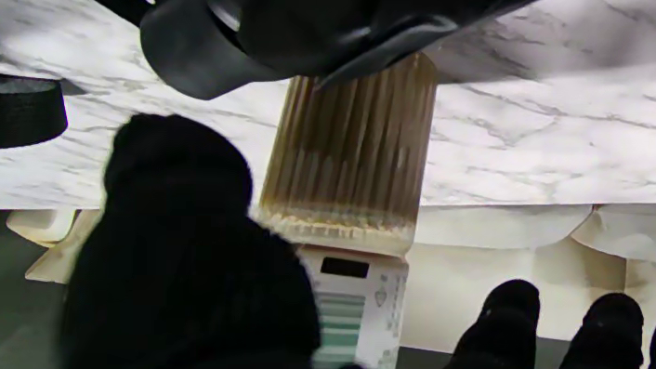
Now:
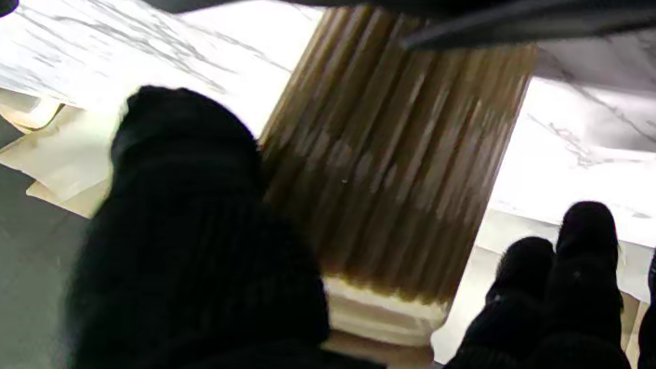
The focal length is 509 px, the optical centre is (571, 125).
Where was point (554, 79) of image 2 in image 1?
[448, 84]
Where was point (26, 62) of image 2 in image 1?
[53, 176]
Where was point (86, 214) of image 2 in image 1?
hidden
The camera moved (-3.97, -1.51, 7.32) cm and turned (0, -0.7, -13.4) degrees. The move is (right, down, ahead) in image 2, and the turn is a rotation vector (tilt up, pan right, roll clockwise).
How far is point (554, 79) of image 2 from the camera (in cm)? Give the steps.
In image 1: (448, 84)
Lens distortion: small
Without the rotation = (448, 84) rotated by (0, 0.7, 13.4) degrees = (467, 58)
Parallax in x = 467 - 554 = -87 px
Pixels from centre = 467 - 571 = -104 px
Depth = (focal length * move right - pixels from centre * move ahead) / parallax = (509 * (-3.97) - (-104) * 7.32) / (-87) = (-2020.73 - (-761.28)) / (-87) = -1259.45 / (-87) = 14.5 cm
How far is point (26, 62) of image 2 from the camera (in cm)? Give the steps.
In image 1: (53, 176)
Lens distortion: too large to triangulate
Depth by eye ~ 39.6 cm
